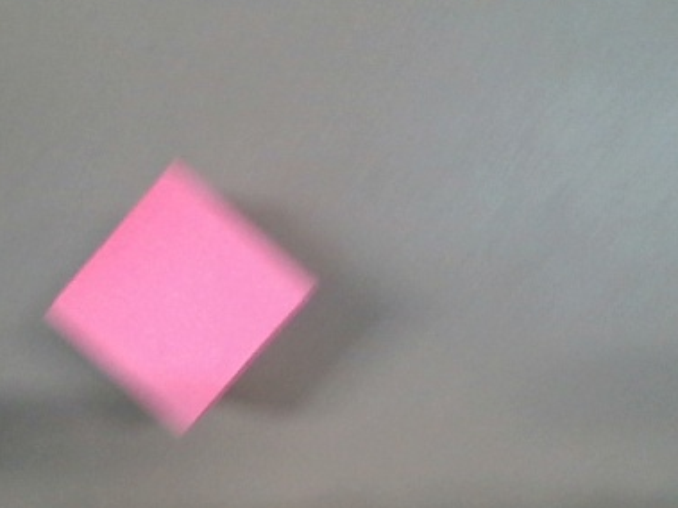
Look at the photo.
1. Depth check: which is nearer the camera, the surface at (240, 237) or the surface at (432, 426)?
Between the surface at (432, 426) and the surface at (240, 237), the nearer to the camera turns out to be the surface at (240, 237).
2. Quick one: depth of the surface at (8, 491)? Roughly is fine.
From the lens, the surface at (8, 491) is about 27 cm away.
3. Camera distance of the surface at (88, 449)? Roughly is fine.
Seen from the camera, the surface at (88, 449) lies at a depth of 27 cm.
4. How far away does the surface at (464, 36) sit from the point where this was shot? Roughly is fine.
In camera coordinates, the surface at (464, 36) has a depth of 28 cm.
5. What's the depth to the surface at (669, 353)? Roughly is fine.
The camera sees the surface at (669, 353) at a depth of 28 cm.
